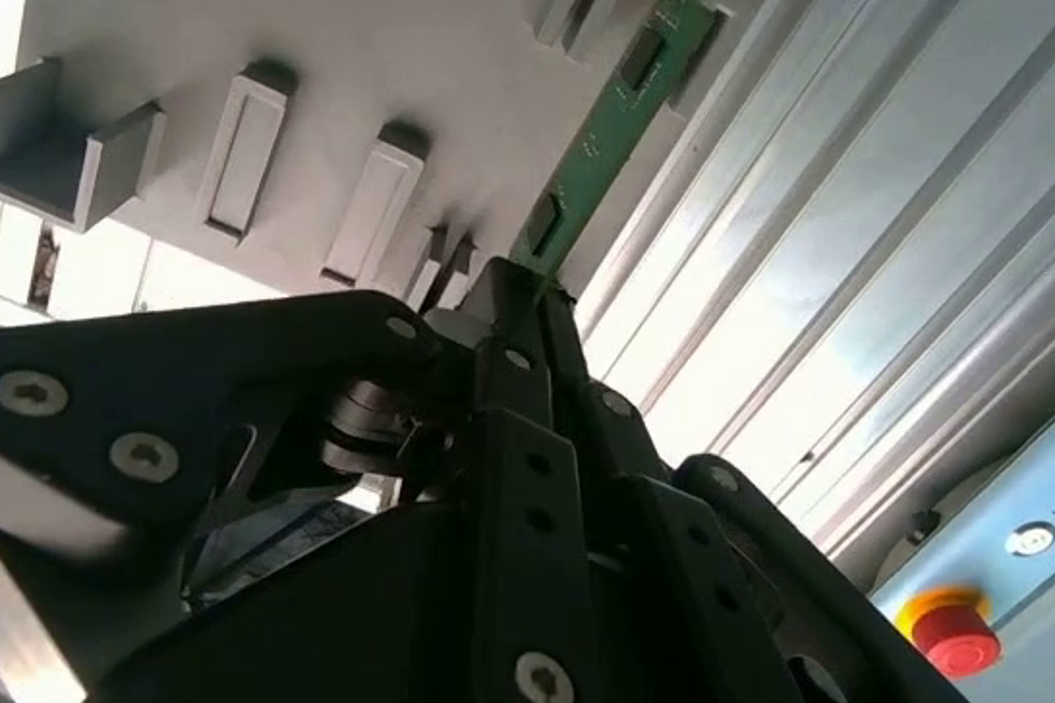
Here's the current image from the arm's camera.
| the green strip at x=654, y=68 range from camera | 15.9 cm. |
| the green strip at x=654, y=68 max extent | 6.4 cm. |
